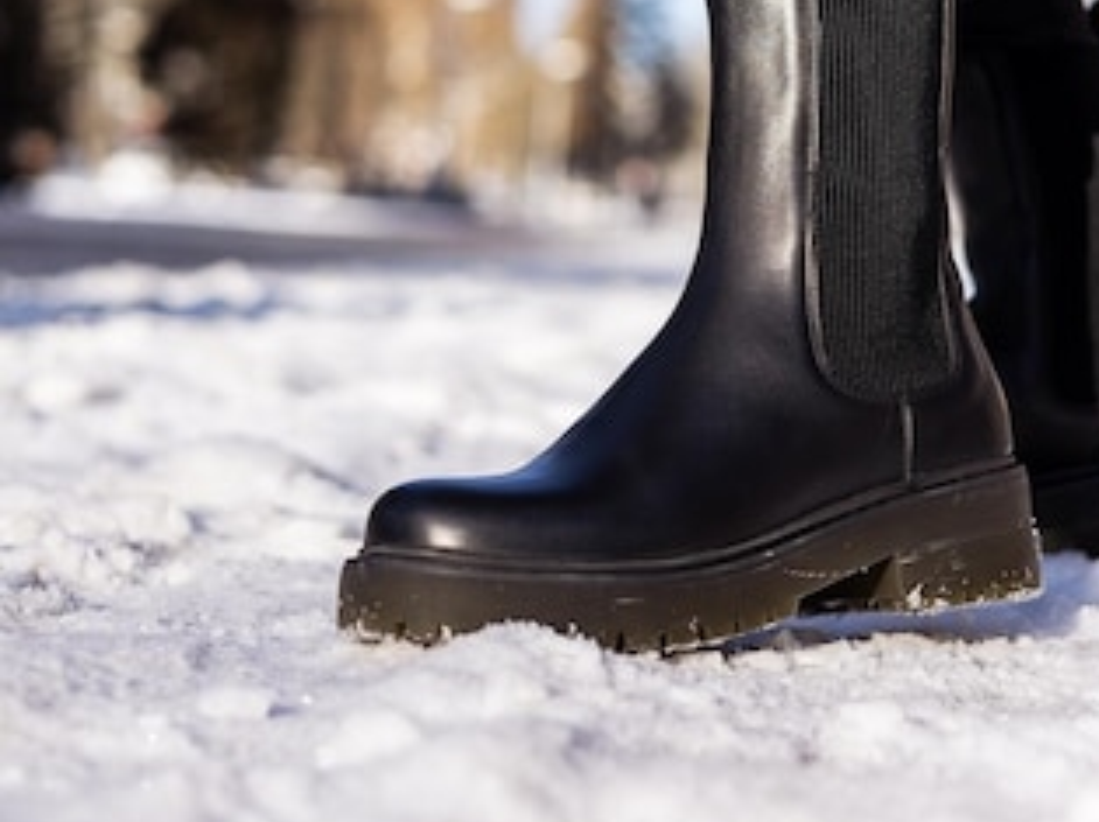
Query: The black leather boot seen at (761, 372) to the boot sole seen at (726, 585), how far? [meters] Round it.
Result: 0.09 m
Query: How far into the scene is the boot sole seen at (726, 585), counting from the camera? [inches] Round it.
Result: 52 in
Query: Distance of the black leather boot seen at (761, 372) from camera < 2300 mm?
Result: Yep
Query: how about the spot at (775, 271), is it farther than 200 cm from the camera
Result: Nope
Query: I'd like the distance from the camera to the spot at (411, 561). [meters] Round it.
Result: 1.28 m
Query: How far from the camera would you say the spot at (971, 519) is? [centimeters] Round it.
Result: 138 cm
